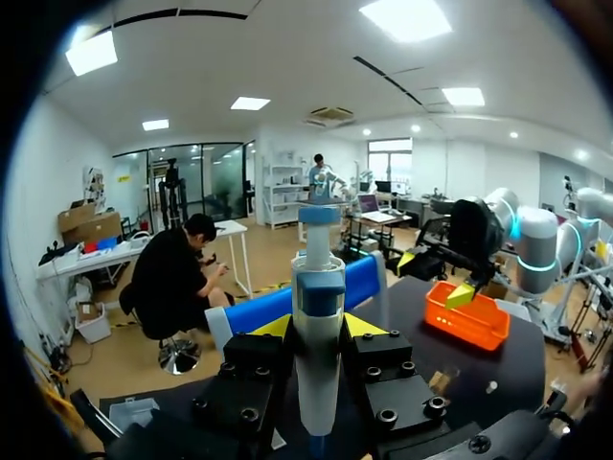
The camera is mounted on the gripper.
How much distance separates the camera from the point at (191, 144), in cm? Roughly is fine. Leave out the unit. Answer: 429
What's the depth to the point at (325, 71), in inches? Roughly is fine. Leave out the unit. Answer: 75
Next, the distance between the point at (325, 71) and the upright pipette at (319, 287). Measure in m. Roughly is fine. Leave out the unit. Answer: 2.82
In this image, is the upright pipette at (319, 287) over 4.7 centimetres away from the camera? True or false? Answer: True
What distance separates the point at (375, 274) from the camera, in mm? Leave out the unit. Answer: 346
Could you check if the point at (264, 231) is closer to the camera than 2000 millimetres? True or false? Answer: False
